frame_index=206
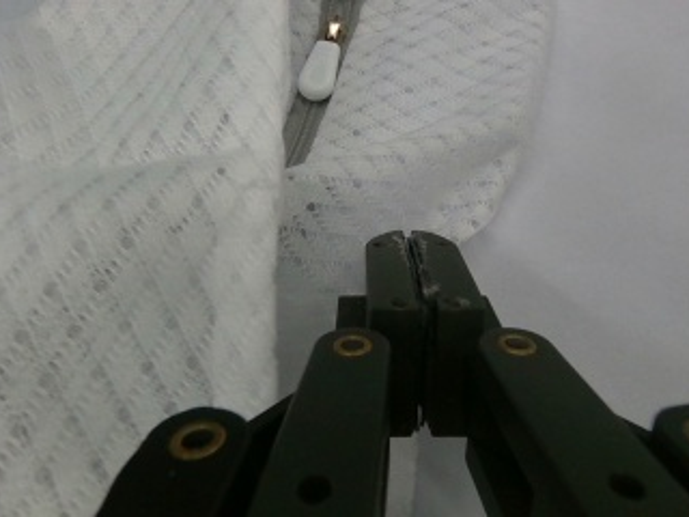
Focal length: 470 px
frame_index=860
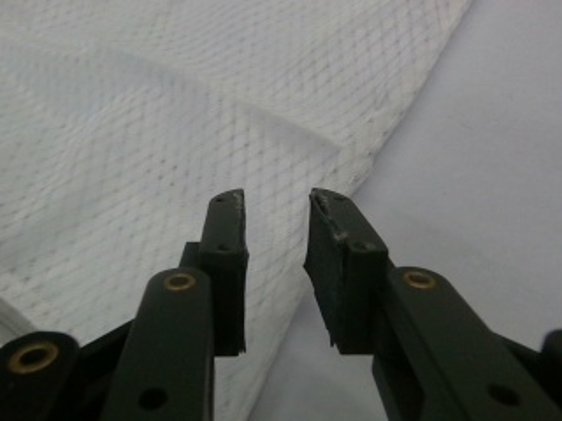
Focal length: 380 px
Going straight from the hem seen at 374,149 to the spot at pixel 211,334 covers 0.121m.
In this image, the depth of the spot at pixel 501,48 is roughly 0.180m.
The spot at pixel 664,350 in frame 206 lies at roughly 0.098m from the camera.
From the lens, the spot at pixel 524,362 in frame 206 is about 0.066m away.
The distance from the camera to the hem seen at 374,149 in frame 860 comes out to 0.161m.
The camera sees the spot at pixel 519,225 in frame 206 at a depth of 0.114m.
